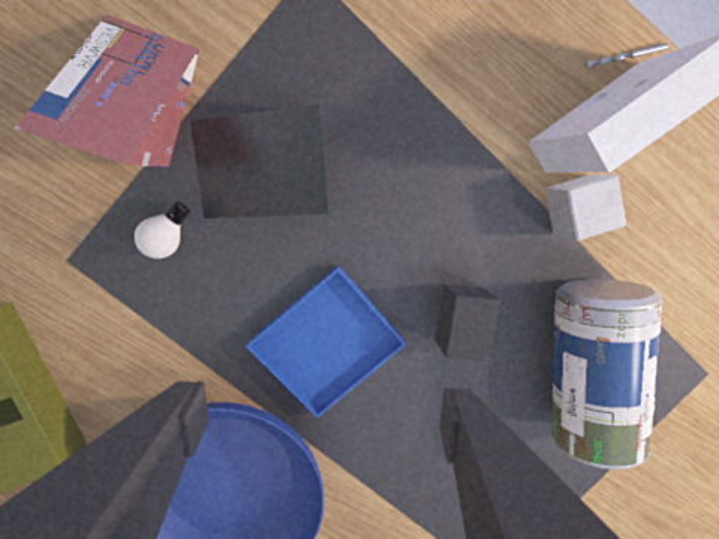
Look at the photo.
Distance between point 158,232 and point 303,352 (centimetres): 13.2 cm
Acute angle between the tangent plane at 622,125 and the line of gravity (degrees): 90°
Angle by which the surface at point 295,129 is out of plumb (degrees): 64°
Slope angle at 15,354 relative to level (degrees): 90°
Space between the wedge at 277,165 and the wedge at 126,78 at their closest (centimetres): 0.6 cm
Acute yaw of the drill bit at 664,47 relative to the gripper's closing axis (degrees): 15°
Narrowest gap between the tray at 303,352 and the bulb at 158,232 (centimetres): 8.2 cm
